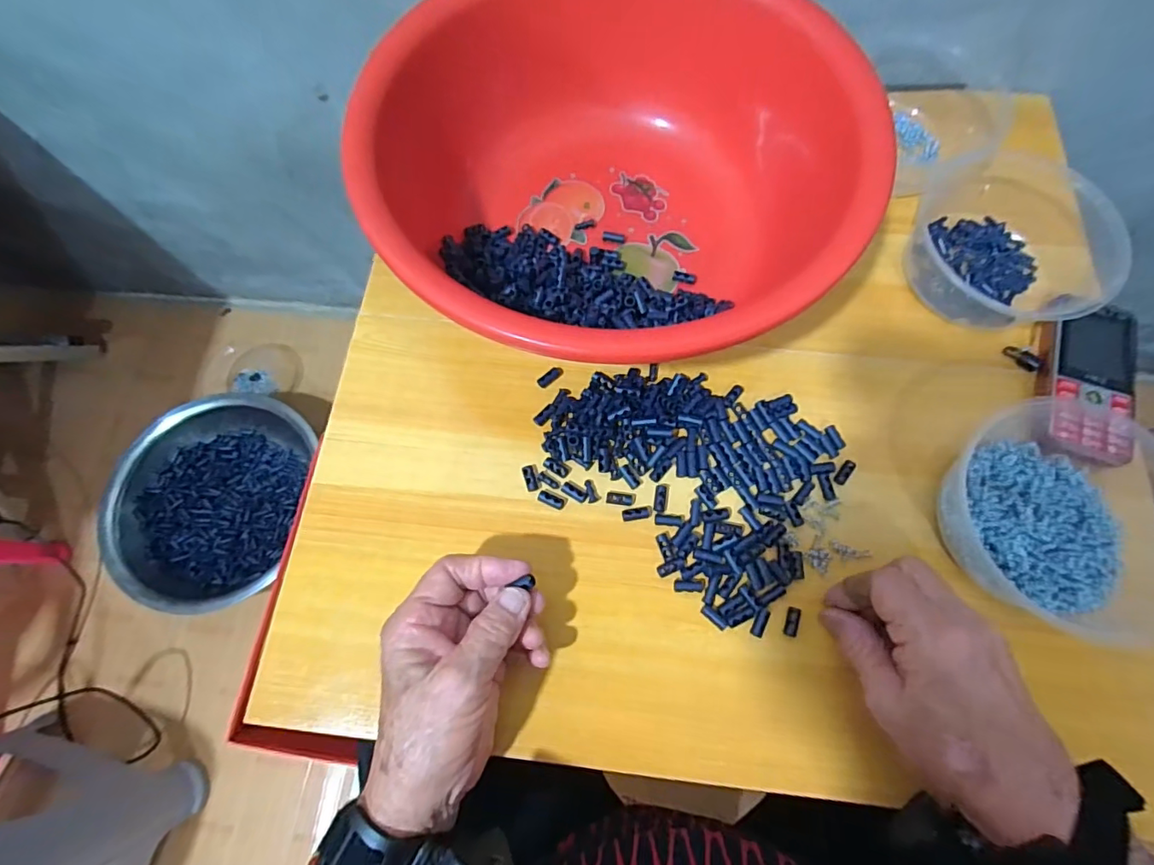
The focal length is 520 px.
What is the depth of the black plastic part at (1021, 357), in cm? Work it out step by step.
Edge pixels: (1003, 348), (1040, 369)
Actual span parallel to the image plane ≈ 3.2 cm
Span in pixels = √((1040 − 1003)² + (369 − 348)²) = 43 px
Distance from the camera = focal length × actual span ÷ span in pixels = 520 × 3.2 ÷ 43 = 38.7 cm
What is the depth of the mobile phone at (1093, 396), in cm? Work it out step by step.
Edge pixels: (1106, 307), (1101, 466)
Actual span parallel to the image plane ≈ 11.7 cm
Span in pixels = √((1106 − 1101)² + (466 − 307)²) = 159 px
Distance from the camera = focal length × actual span ÷ span in pixels = 520 × 11.7 ÷ 159 = 38.3 cm
